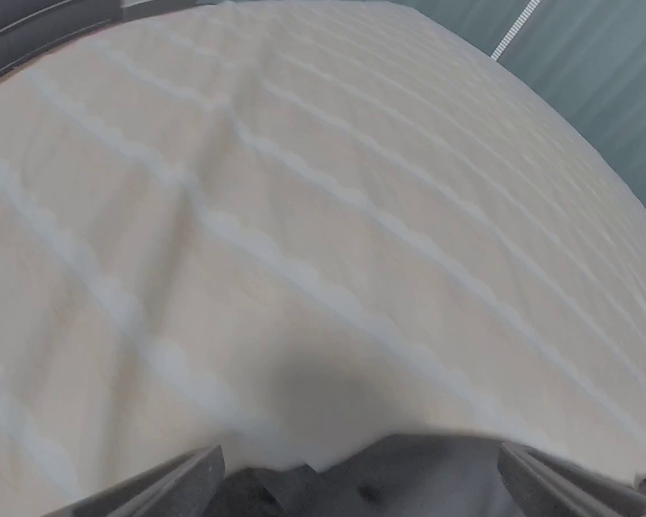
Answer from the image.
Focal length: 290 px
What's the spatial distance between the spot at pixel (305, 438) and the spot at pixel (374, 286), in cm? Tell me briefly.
About 9.1 cm apart.

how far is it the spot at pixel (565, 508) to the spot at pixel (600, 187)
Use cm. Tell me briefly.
Straight line: 74.1 cm.

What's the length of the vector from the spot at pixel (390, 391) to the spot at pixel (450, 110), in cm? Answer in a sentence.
The distance is about 37.1 cm.

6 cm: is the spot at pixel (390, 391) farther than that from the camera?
Yes.

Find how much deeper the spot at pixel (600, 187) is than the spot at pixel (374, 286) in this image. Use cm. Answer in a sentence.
The spot at pixel (600, 187) is farther by 31.2 cm.

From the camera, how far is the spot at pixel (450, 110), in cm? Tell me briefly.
About 35.6 cm.

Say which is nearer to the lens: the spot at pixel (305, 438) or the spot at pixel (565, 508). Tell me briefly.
the spot at pixel (565, 508)

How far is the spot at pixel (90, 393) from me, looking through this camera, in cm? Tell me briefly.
Maybe 10.1 cm.

